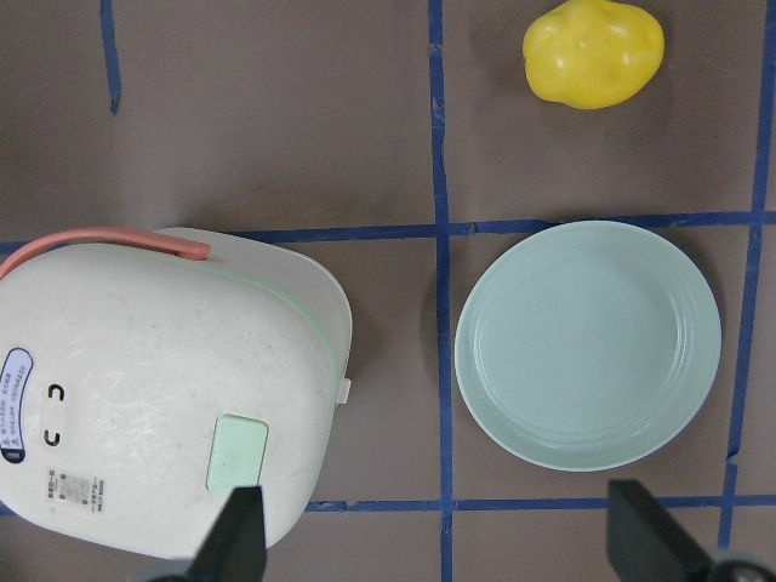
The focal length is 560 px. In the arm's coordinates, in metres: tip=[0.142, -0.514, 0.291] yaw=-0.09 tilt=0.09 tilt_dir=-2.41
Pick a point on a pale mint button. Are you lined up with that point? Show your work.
Pale mint button: pixel (240, 437)
Going straight down, the gripper lands at: (428, 306)
Error right in the picture ≈ -0.094 m
Error up in the picture ≈ -0.031 m
Picture right, in the arm's axes = (cos(yaw), sin(yaw)) = (cos(-0.09), sin(-0.09)) = (0.996, -0.090)
Picture up, in the arm's axes = (-sin(yaw), cos(yaw)) = (0.090, 0.996)
Move = error right · picture right + error up · picture up = -0.094 · (0.996, -0.090) + (-0.031) · (0.090, 0.996) = (-0.096, -0.022) m
Target = tip + move = (0.142, -0.514) + (-0.096, -0.022) = (0.046, -0.536) m
Length of the move = √((-0.096)² + (-0.022)²) = 0.098 m
Lined up (within 0.02 m)? 0.098 ≥ 0.02, so no
